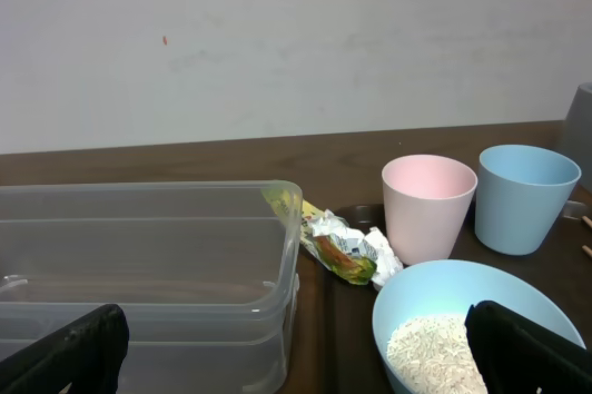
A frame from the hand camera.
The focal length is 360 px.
1. How far must the arm move sideways so the gripper is aligned with the bowl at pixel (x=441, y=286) in millimetres?
right 106
2. Distance and direction, both horizontal and vertical, from the gripper's aim to the rice in millimetres?
right 89 / down 130
3. How far must you still advance to be level with the bowl in millimetres? Digits only.
138
4. What is the remaining forward travel for the fingers to reach the rice in millimetres? Digits only.
95
